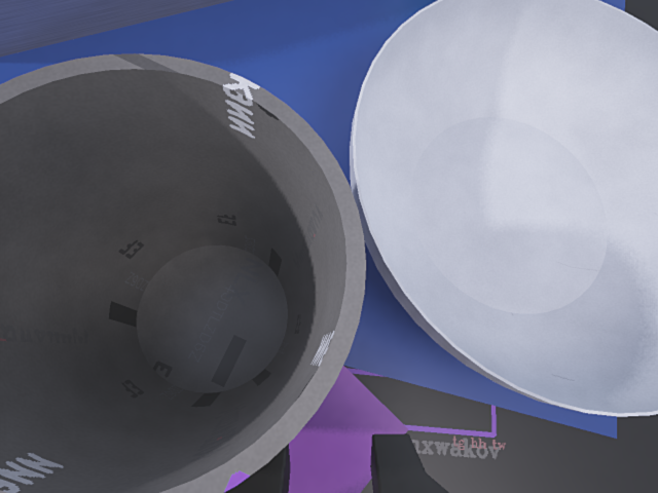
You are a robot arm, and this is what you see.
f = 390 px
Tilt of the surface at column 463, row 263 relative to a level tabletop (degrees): 0
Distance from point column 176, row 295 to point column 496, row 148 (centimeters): 18.3
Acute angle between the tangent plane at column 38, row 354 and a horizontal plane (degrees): 88
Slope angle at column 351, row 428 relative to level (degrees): 0
